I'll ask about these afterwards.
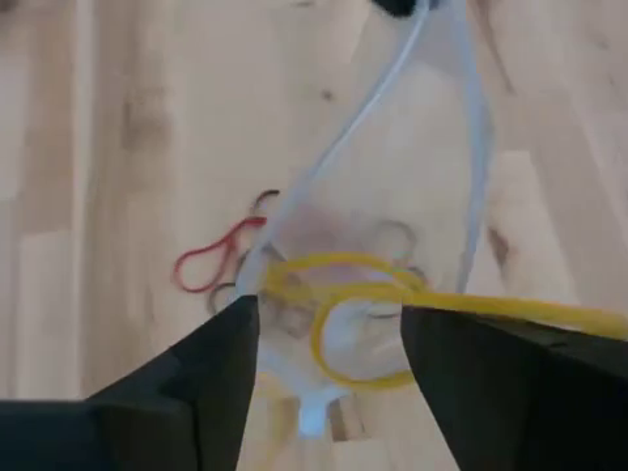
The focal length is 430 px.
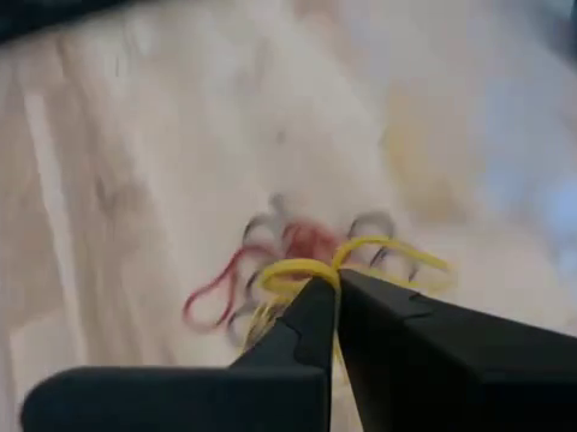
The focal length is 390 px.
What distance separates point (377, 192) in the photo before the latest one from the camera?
approx. 32.4 centimetres

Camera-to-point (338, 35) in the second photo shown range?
approx. 43.6 centimetres

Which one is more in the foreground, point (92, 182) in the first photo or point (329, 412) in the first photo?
point (329, 412) in the first photo

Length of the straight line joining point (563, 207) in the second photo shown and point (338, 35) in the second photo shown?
approx. 28.7 centimetres

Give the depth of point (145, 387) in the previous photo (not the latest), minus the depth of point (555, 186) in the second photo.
-27.1 centimetres

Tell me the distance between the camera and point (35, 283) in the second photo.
approx. 30.8 centimetres

